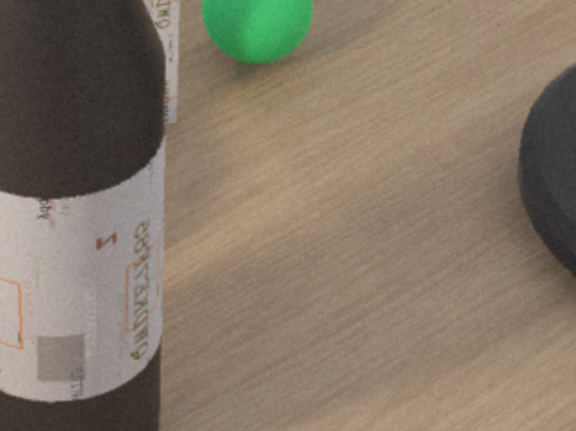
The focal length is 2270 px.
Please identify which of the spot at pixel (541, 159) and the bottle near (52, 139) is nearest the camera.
The bottle near (52, 139).
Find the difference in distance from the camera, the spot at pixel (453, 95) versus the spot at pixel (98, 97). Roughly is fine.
0.24m.
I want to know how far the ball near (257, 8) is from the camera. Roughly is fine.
0.79m.
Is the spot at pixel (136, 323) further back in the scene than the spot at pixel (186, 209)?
No.
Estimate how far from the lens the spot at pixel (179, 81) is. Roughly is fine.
0.81m.
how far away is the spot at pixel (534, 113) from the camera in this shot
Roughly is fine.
0.78m.
